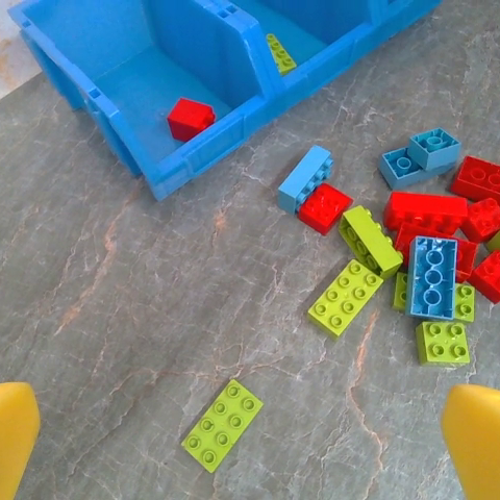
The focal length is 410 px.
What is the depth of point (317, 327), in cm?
35.2
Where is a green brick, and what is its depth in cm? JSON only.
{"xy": [223, 423], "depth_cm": 31.7}
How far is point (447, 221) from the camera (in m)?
0.358
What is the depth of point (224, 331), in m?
0.358
